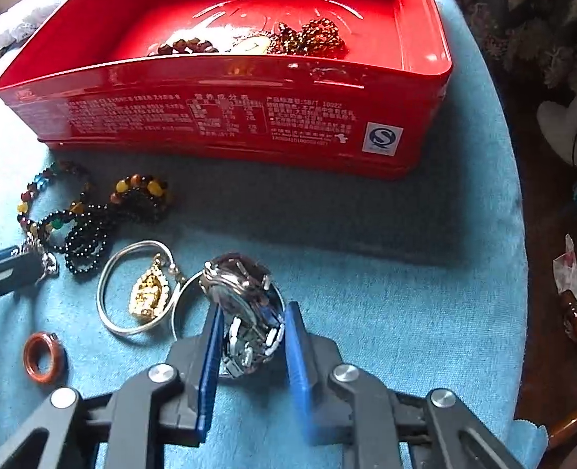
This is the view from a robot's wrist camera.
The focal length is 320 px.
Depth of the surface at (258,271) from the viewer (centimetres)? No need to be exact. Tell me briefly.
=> The camera is separated from the surface at (258,271) by 12 centimetres.
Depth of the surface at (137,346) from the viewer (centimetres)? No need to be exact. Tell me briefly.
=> The camera is separated from the surface at (137,346) by 13 centimetres.
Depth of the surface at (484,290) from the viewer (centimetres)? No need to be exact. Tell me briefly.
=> The camera is separated from the surface at (484,290) by 13 centimetres.
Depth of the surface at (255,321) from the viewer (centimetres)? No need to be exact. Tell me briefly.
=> The camera is separated from the surface at (255,321) by 11 centimetres.
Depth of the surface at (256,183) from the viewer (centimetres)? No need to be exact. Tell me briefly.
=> The camera is separated from the surface at (256,183) by 16 centimetres.
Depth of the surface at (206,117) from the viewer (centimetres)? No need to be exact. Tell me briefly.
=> The camera is separated from the surface at (206,117) by 13 centimetres.
